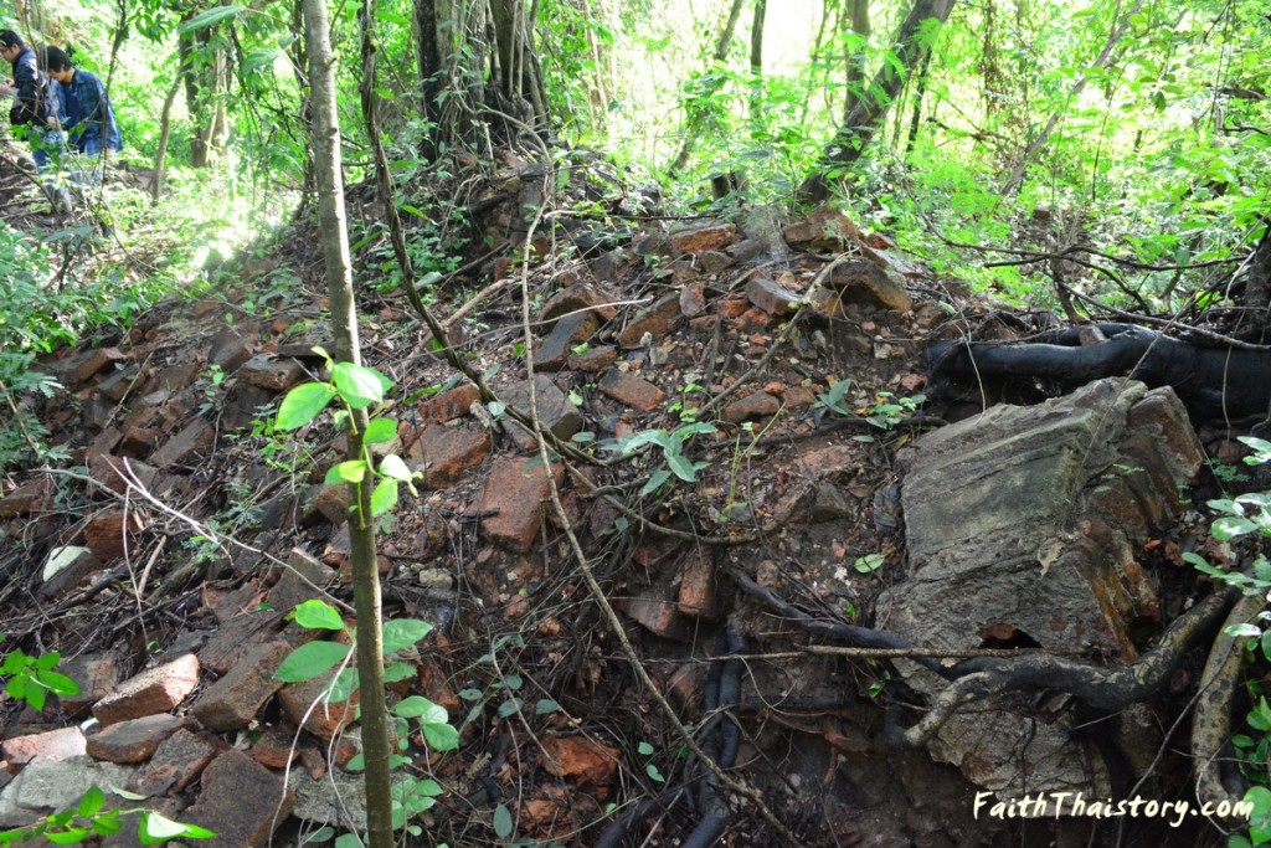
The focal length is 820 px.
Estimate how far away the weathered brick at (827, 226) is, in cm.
379.3
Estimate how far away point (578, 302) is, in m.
3.844
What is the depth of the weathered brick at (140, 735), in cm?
258.6
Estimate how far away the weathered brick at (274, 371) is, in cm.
432.8
